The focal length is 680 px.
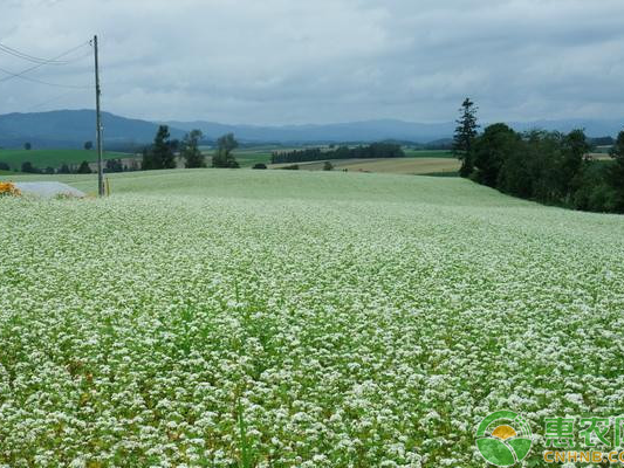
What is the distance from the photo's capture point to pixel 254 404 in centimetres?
994

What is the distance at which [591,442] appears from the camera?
335 inches

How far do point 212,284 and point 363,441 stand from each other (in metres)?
9.90

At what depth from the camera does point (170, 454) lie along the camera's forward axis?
8635 mm

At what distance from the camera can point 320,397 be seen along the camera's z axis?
10.3m

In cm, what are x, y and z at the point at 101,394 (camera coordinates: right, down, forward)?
(-327, 250, 1052)

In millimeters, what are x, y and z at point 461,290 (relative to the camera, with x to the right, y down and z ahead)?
(3992, 1514, 18293)

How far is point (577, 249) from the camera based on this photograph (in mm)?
27626

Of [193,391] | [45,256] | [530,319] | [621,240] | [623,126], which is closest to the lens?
[193,391]

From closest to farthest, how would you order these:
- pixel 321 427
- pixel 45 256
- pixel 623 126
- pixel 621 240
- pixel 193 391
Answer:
pixel 321 427 → pixel 193 391 → pixel 45 256 → pixel 621 240 → pixel 623 126

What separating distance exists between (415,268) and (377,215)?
20531 millimetres

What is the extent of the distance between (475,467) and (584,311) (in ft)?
27.9

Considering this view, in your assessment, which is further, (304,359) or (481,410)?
(304,359)

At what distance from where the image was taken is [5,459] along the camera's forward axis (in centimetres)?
877

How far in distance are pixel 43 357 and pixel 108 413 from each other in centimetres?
338

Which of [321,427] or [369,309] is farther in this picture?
[369,309]

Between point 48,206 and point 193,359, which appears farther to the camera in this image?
point 48,206

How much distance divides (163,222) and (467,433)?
2557 centimetres

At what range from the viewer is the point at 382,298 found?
16.6m

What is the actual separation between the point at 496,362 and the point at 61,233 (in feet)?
66.7

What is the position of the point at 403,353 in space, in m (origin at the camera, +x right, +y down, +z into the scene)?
(1.66, 2.18, 12.47)

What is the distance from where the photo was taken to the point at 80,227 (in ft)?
95.8

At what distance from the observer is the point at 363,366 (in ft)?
38.6
